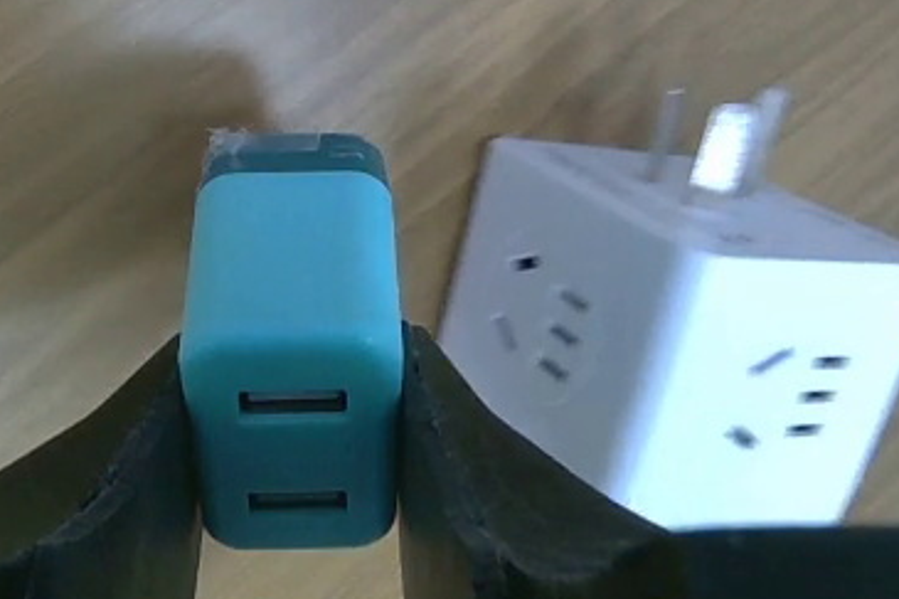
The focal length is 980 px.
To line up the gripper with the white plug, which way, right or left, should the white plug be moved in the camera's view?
Left
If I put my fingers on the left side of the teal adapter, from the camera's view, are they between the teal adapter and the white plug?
No
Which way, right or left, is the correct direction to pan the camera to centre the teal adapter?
Left
